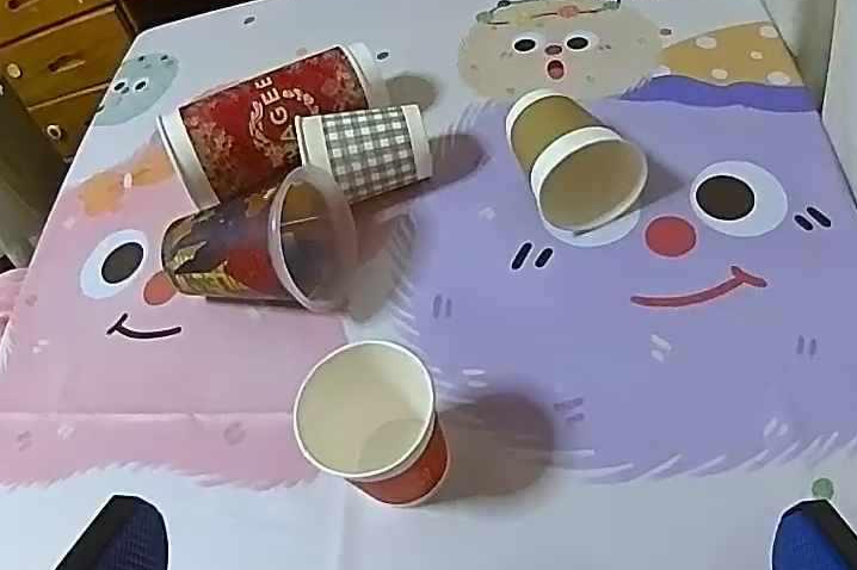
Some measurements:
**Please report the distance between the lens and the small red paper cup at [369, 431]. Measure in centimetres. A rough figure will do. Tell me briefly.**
The camera is 39 cm from the small red paper cup at [369, 431].

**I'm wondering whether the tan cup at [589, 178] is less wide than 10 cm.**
Yes.

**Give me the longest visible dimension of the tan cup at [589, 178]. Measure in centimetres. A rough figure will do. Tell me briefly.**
That's around 10 cm.

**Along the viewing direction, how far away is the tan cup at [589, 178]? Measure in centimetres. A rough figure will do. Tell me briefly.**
The tan cup at [589, 178] sits about 48 cm away.

